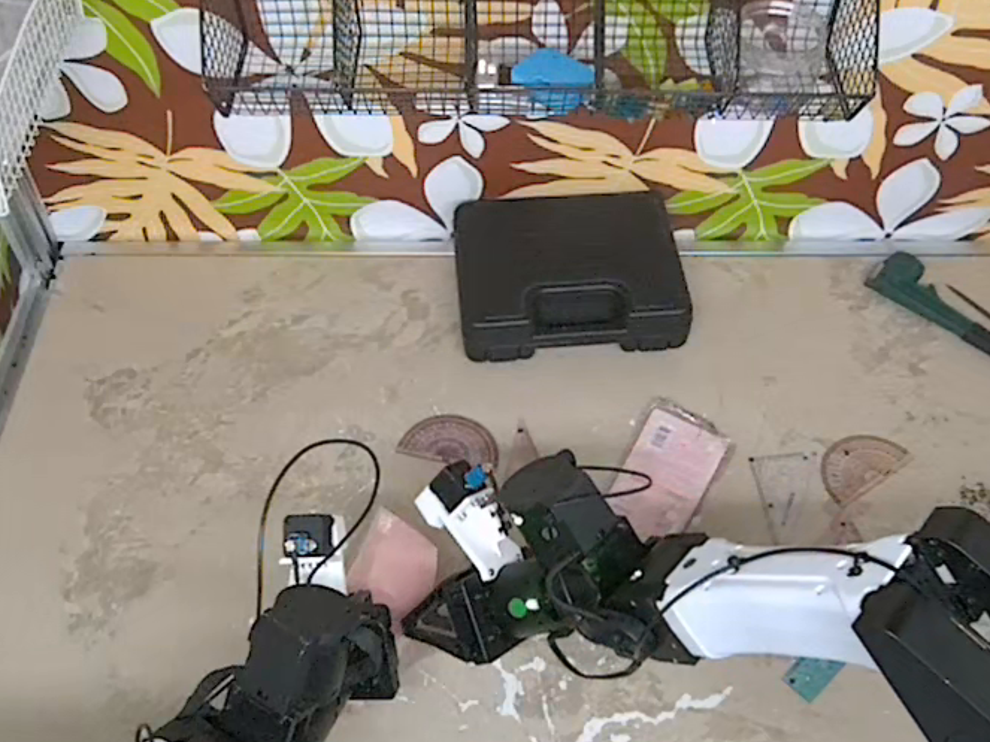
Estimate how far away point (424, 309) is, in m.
1.179
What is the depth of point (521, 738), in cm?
88.8
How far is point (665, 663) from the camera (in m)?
0.718
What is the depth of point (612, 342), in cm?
112.0
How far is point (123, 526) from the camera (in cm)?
101.0
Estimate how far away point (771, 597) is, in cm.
62.0
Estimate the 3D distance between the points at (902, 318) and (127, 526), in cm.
81.7
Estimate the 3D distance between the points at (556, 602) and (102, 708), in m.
0.401
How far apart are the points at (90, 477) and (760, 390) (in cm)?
66.5
